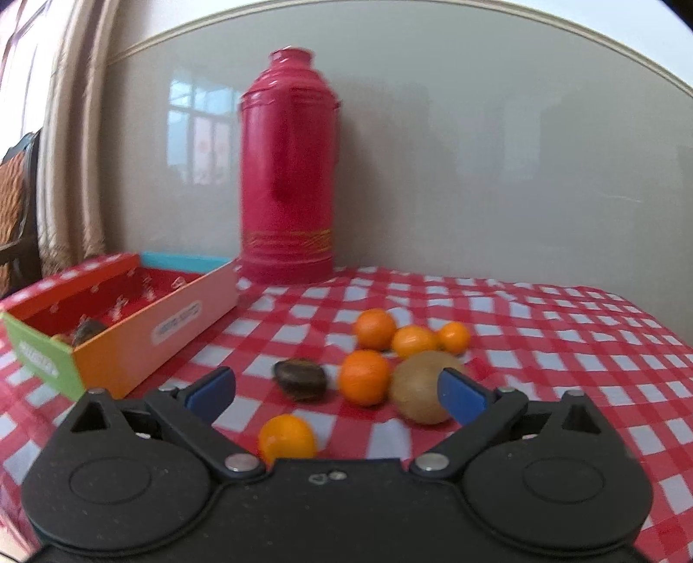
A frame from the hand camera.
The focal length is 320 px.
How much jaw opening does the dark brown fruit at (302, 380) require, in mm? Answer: 37
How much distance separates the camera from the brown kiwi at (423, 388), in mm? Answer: 191
